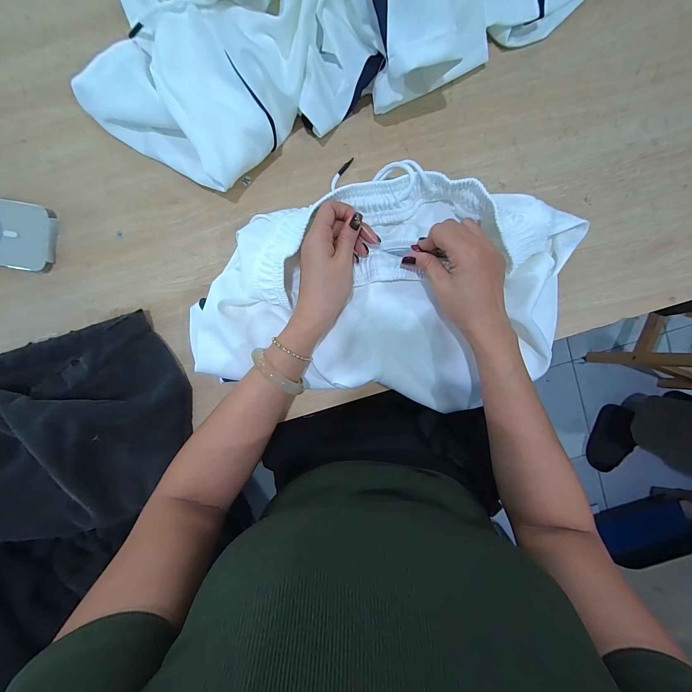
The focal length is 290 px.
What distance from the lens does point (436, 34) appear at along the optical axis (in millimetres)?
273

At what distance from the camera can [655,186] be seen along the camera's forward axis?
36.9cm

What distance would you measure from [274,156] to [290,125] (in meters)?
0.038

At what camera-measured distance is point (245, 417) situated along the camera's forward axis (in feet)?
0.963

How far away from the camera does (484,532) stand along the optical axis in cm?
23.3

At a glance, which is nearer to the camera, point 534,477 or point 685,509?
point 534,477

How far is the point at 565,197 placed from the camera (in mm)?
373

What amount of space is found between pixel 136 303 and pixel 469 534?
43.5cm

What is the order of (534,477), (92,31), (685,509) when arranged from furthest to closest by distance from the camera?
(685,509)
(92,31)
(534,477)

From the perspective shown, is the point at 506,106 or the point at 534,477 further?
the point at 506,106

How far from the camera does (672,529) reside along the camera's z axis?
111.6 cm

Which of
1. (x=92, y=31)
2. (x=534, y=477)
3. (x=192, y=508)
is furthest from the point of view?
(x=92, y=31)

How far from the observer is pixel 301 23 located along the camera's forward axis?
289 millimetres

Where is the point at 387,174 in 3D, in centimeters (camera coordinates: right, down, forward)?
(4.8, -19.7, 33.9)

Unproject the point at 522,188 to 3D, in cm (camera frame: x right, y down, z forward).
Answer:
(21.9, -19.5, 36.4)

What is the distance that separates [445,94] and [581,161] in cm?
18.7

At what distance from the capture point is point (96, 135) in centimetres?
35.0

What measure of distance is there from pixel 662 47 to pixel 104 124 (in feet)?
2.159

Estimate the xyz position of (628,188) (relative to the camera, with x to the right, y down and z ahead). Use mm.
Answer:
(355, -198, 370)

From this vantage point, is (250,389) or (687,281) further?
(687,281)

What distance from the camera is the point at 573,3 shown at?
13.38 inches

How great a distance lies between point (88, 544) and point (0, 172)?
1.535 feet

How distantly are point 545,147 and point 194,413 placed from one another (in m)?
0.552
